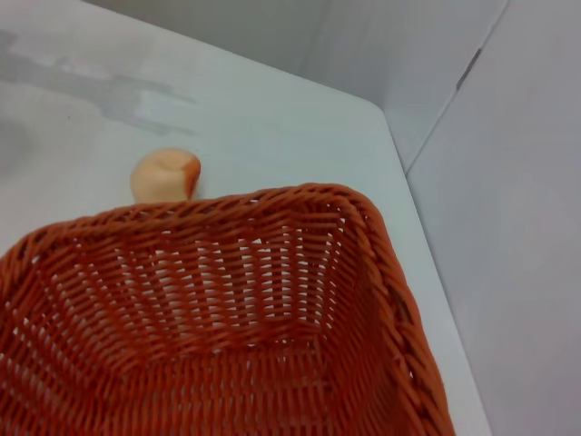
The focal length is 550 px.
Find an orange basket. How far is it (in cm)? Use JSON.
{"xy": [228, 318], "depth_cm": 33.3}
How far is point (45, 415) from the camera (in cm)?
26.8
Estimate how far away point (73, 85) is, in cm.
53.5
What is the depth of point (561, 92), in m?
0.412
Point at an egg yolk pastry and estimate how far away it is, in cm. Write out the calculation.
Pixel: (164, 175)
Edge pixels: (131, 175), (199, 175)
Size in the image = 199 − 131 = 68 px
Physical size ≈ 5.1 cm
Distance = focal length × physical size ÷ size in the image = 550 × 5.1 ÷ 68 = 41.2 cm
